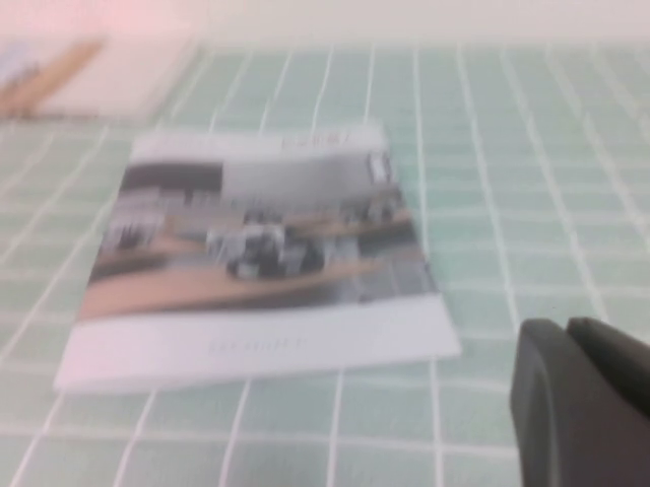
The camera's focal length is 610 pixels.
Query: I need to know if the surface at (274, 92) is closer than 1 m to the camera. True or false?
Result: True
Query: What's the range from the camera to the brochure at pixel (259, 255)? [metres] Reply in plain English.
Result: The distance between the lens and the brochure at pixel (259, 255) is 0.389 m.
